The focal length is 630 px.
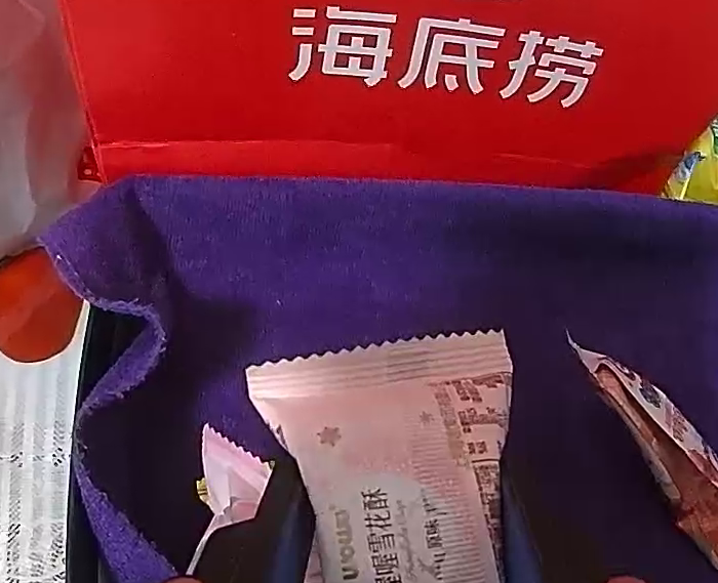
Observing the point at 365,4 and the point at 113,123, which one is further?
the point at 113,123

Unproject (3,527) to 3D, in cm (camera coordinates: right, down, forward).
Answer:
(-11.5, 7.3, 16.8)

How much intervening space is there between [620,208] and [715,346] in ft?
0.24

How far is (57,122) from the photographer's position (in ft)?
0.71

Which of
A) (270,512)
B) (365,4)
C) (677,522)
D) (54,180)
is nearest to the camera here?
(270,512)

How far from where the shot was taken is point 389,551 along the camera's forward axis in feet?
0.33

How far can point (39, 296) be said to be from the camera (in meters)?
0.22

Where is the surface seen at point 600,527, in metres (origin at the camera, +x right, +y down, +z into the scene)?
(0.080, 0.079, 0.189)

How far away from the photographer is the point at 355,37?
172 mm

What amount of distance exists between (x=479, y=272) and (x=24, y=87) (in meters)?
0.18

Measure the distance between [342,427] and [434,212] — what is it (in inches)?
4.97

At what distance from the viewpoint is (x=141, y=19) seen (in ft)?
0.52

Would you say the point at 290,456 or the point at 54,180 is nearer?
the point at 290,456

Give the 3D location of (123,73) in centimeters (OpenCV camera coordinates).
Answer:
(-7.1, -6.6, 17.3)

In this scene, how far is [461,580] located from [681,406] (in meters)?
0.16

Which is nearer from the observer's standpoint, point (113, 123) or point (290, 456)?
point (290, 456)

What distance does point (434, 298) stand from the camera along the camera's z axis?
0.753 feet

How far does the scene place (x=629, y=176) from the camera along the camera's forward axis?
0.23 m

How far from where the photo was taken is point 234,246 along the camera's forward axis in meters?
0.22

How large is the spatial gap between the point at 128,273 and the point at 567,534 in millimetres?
151

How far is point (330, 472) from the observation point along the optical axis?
0.348 feet

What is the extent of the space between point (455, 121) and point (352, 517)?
141mm

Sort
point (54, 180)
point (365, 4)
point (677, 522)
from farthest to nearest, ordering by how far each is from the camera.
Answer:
point (54, 180) → point (677, 522) → point (365, 4)
